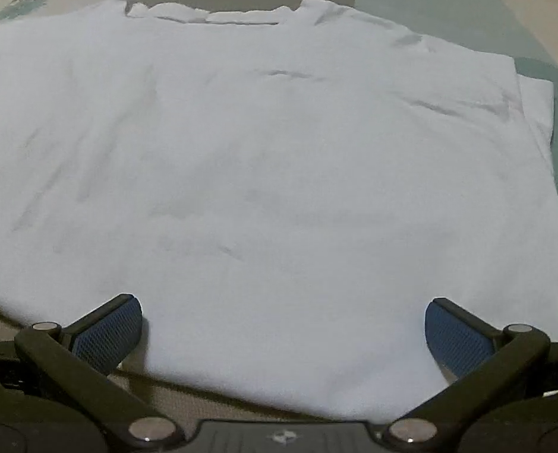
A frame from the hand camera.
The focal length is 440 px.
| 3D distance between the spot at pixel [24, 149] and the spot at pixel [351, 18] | 9.9 in |
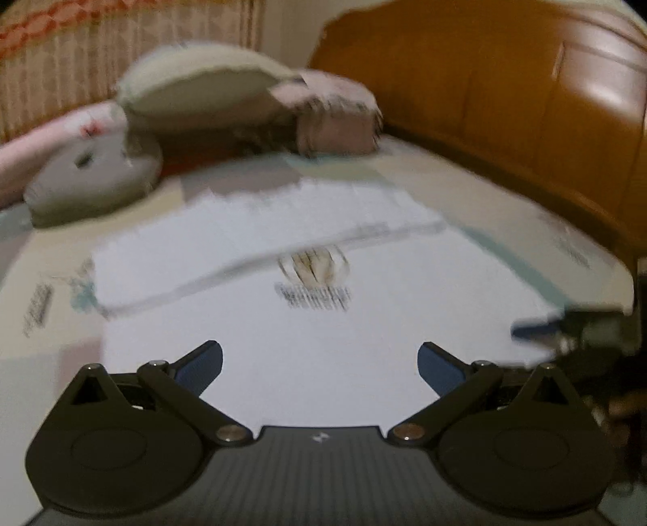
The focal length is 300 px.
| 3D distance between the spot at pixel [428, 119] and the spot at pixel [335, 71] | 27.5 in |
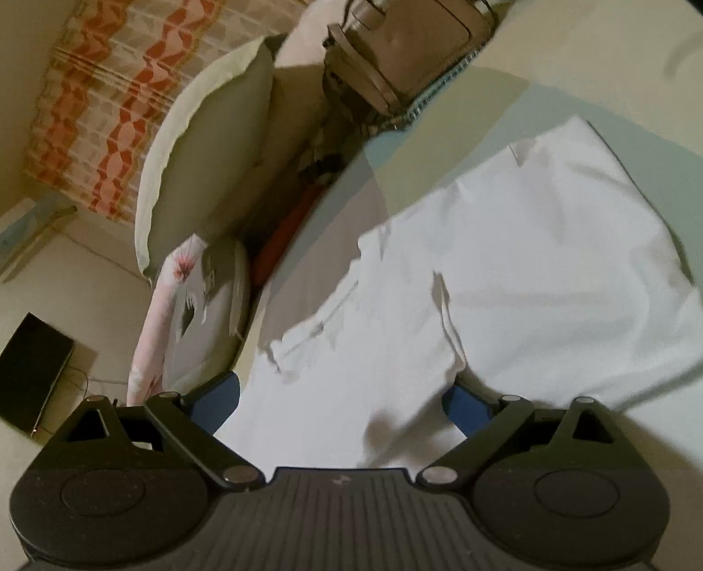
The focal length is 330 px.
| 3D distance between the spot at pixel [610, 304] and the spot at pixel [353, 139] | 19.0 in |
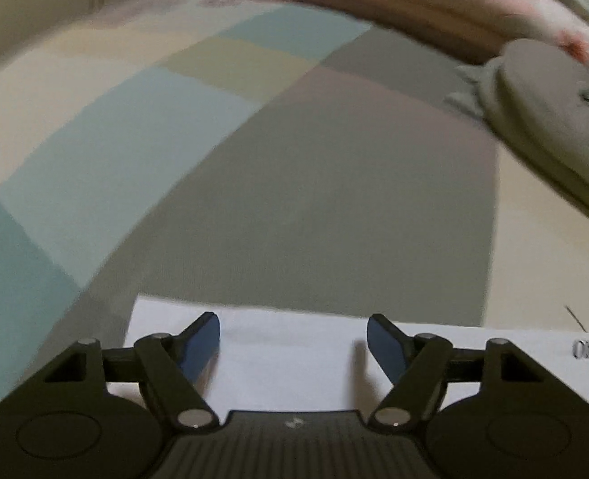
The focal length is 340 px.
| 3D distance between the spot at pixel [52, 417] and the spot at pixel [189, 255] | 5.9 in |
